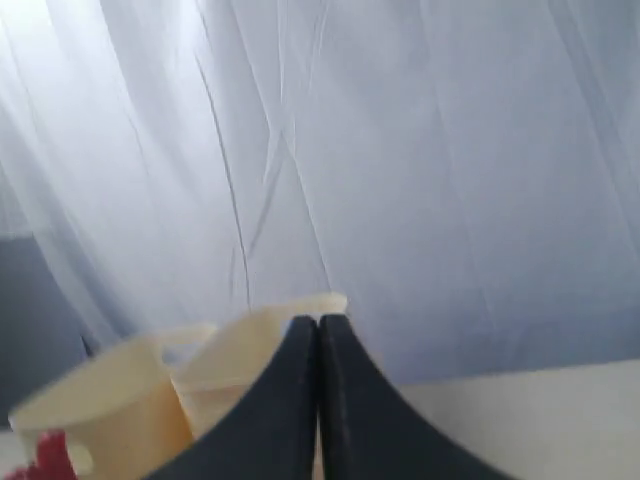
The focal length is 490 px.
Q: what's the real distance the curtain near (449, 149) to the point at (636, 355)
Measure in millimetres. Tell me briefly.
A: The distance from the curtain near (449, 149) to the point at (636, 355) is 409 millimetres.
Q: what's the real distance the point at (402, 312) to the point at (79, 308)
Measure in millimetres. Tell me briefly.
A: The distance from the point at (402, 312) to the point at (79, 308) is 764 millimetres.
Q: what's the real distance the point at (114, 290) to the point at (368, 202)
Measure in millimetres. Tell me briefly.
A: The distance from the point at (114, 290) to the point at (368, 202) is 577 millimetres.
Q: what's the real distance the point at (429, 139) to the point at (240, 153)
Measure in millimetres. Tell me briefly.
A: The distance from the point at (429, 139) to the point at (240, 153) is 322 millimetres.
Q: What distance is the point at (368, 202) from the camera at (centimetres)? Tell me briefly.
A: Relative to the camera, the point at (368, 202) sits at a depth of 81.0 centimetres.
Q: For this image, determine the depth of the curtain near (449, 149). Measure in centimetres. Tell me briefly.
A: The curtain near (449, 149) lies at roughly 75.5 centimetres from the camera.
